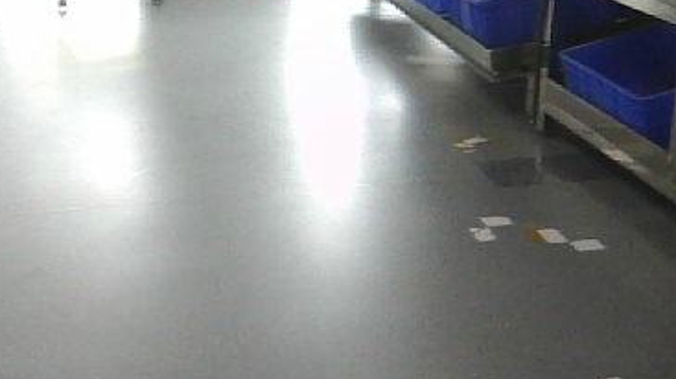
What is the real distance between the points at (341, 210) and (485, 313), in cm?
57.0
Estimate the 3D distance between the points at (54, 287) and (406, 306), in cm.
74.3
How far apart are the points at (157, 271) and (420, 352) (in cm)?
62.7
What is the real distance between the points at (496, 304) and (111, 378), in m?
0.771
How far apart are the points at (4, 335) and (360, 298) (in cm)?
70.8
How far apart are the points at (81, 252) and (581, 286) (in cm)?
111.7
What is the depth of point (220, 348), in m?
1.722
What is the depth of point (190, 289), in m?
1.921
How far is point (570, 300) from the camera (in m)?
1.847
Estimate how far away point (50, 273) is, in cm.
196.9
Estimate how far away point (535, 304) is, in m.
1.831
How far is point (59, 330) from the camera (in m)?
1.773
